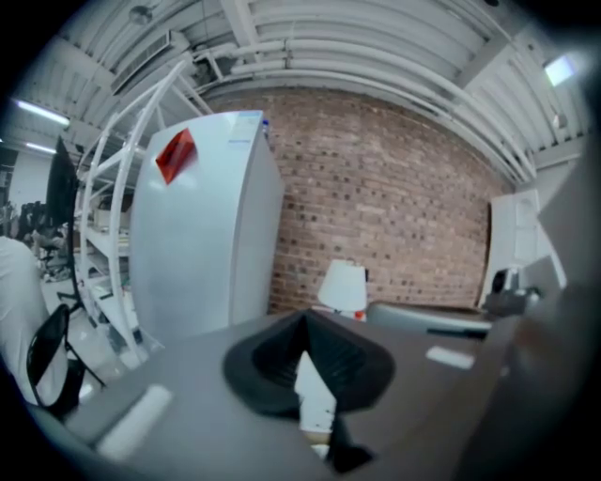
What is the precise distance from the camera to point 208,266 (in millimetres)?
324

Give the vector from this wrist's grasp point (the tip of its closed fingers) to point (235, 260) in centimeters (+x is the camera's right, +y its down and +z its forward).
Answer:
(-17.8, -0.3, 23.6)

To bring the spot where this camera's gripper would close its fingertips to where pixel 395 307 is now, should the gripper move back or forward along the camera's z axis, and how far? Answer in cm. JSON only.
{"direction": "back", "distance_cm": 2.7}

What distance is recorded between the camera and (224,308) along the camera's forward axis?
327 mm

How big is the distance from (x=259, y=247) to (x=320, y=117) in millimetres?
1062

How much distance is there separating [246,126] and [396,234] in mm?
1015

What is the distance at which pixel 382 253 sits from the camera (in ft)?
2.877

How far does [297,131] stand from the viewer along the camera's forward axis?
0.884 m

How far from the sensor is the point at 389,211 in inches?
34.13

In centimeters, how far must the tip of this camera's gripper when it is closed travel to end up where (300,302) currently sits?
88.5

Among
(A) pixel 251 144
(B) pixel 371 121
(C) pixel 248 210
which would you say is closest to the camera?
(A) pixel 251 144

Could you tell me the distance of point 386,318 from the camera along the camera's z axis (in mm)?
86

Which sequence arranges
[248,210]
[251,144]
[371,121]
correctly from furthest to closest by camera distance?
[371,121] → [248,210] → [251,144]

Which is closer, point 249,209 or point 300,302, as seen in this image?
point 249,209

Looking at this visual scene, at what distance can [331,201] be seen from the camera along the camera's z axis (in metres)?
0.887

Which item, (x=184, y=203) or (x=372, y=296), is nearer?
(x=184, y=203)

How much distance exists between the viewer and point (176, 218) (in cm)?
32.2

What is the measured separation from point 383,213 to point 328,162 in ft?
1.665

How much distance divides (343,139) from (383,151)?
31.2 cm

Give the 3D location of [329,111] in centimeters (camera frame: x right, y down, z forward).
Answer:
(21.9, -101.3, 86.7)

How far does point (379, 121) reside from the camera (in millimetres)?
847

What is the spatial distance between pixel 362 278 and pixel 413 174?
946 millimetres

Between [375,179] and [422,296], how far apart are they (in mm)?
956

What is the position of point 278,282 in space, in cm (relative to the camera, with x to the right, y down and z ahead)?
(-15.1, 27.6, 92.0)

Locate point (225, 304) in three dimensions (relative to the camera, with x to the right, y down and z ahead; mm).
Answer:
(-196, 167, 327)

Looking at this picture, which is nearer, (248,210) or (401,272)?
(248,210)

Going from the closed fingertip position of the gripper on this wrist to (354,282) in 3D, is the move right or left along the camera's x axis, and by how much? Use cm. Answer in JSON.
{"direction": "right", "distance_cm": 19.7}
